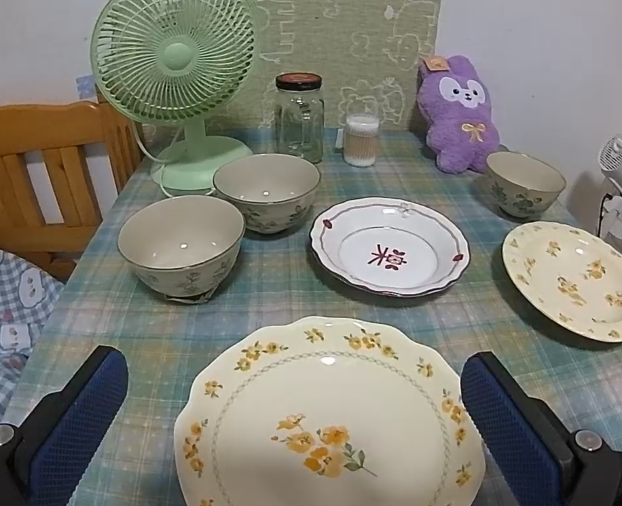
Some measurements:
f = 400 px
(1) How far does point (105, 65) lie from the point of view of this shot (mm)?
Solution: 407 mm
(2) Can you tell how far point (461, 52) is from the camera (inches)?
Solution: 25.8 in
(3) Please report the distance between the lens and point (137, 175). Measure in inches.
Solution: 24.1 in
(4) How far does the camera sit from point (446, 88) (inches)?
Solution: 24.3 in
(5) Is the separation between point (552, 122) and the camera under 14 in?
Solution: no
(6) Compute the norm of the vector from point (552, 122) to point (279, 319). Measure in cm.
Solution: 76.0 cm
